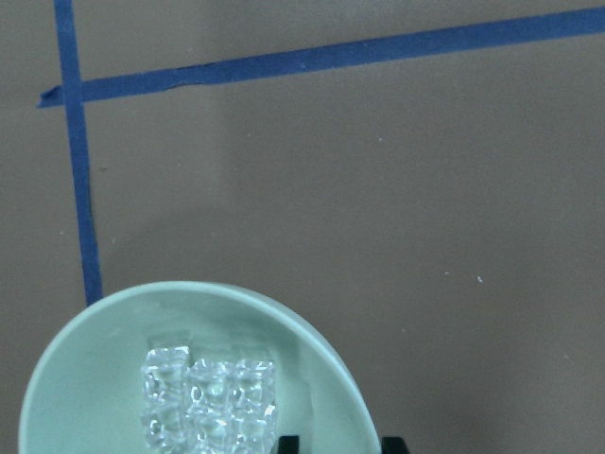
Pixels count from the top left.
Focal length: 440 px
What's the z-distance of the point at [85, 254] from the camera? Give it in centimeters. 21.6 cm
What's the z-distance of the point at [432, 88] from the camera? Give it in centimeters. 18.5 cm
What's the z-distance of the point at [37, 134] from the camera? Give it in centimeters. 21.6 cm
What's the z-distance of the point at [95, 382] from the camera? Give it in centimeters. 18.5 cm
